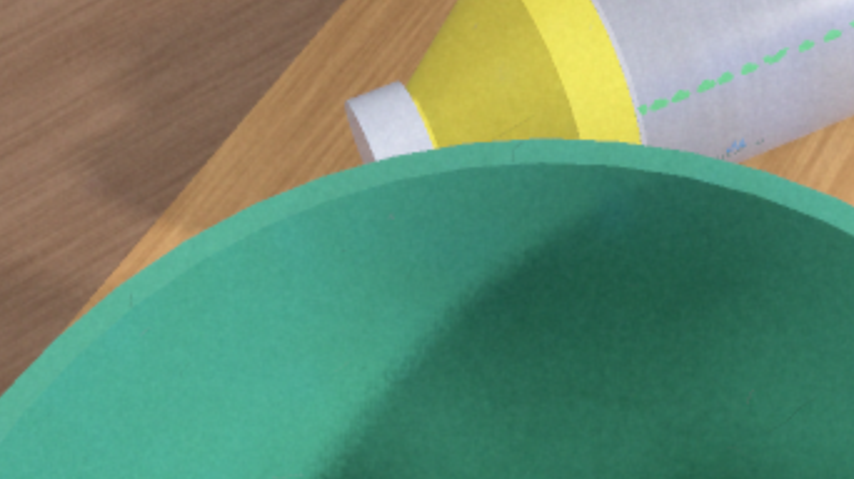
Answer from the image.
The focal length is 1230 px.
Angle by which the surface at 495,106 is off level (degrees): 48 degrees
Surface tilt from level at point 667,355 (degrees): 78 degrees
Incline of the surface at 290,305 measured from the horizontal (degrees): 86 degrees
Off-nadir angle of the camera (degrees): 32 degrees
